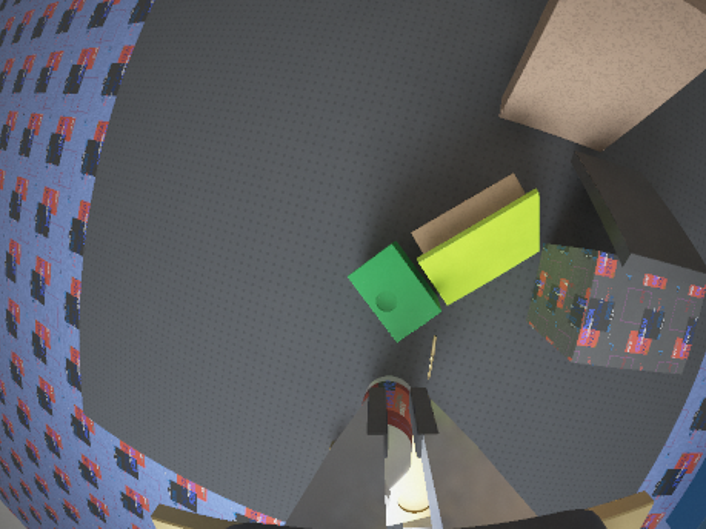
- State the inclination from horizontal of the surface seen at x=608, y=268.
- About 0 degrees.
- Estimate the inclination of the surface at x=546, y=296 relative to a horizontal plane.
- About 90 degrees.
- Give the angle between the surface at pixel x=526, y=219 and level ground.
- About 55 degrees.
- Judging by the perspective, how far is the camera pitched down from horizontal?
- About 79 degrees.
